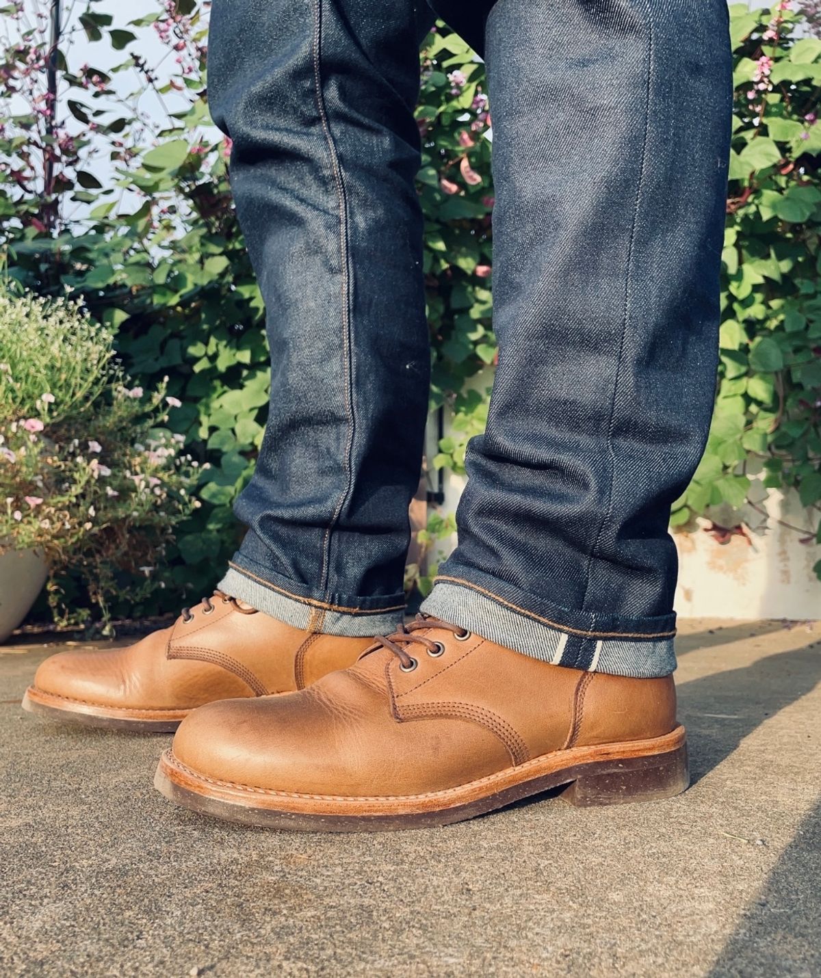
1. Tell me how far into the scene the rubber sole at 447,805 sits, measured from the camera. Measure in m.
0.740m
2. From where the camera stands, is the spot at 365,531 or the welt stitching at 421,795 closer?
the welt stitching at 421,795
3. Estimate how far from the lens the leather upper at 420,720 is. Measure in m.
0.756m
4. Based on this photo, what's the distance between the rubber sole at 447,805 and the leather upper at 420,720, in m?
0.049m
5. How far into the scene is the cuffed jean hem at 550,634, counting from the camera, in m?
0.764m
6. Who is nearer to the camera, the spot at 684,233 or the spot at 138,692?
the spot at 684,233
7. Find the distance between the spot at 248,53 and the camera. Measure in m.
0.913m
